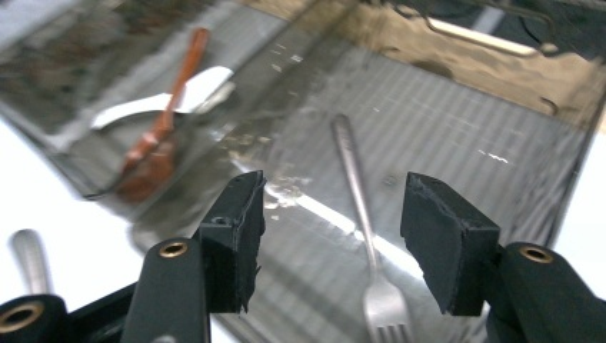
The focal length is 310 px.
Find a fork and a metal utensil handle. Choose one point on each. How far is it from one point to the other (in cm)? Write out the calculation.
Fork: at (386, 307), depth ≈ 18.3 cm
Metal utensil handle: at (26, 243), depth ≈ 23.5 cm
Gap in the image plane ≈ 26.2 cm
Depth gap = 23.5 - 18.3 = 5.2 cm
Total distance = sqrt(gap in the image plane^2 + depth gap^2) = sqrt(26.2^2 + 5.2^2) = 26.7 cm
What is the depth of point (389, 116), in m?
0.252
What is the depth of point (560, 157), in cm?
16.2
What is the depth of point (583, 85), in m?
0.206
